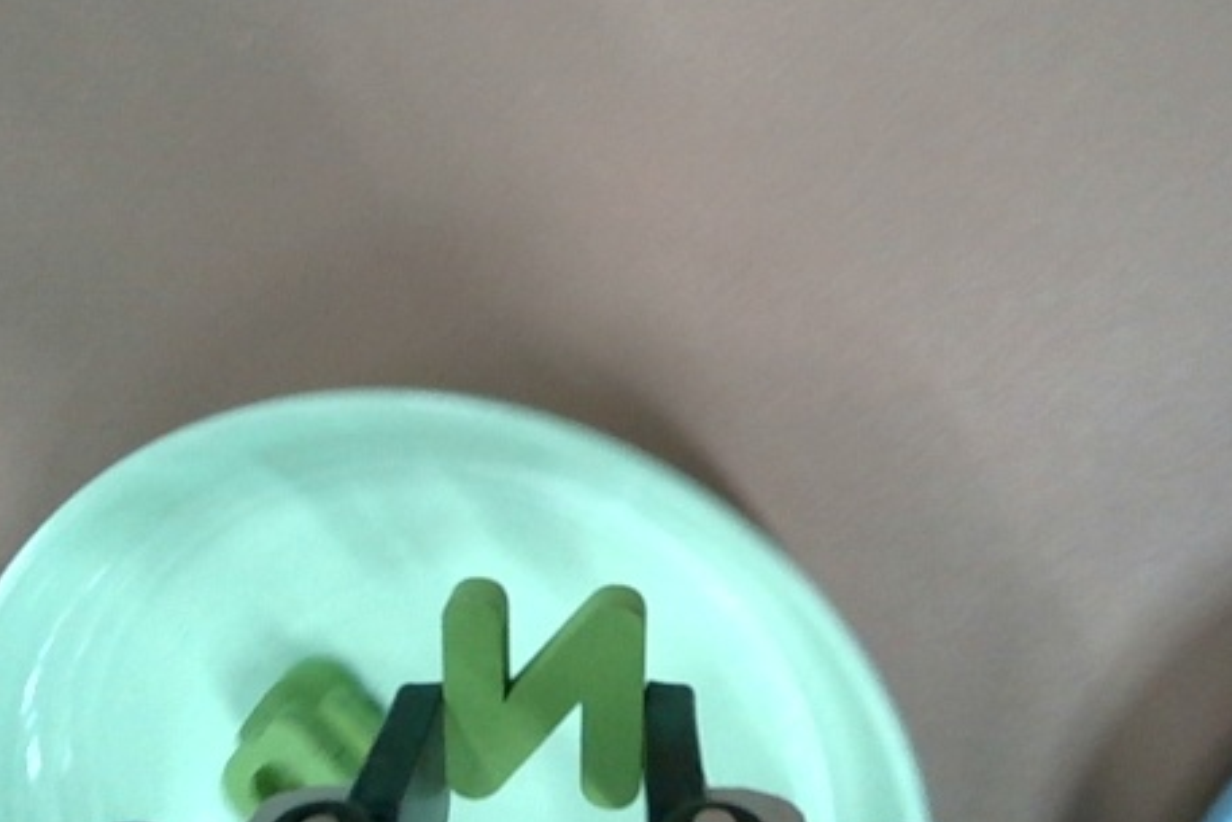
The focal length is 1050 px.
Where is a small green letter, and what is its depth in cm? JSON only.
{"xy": [589, 669], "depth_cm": 15.6}
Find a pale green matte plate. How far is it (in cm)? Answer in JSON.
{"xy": [284, 529], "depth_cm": 21.3}
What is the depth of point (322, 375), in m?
0.212
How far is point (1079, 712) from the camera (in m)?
0.209
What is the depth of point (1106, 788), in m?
0.211
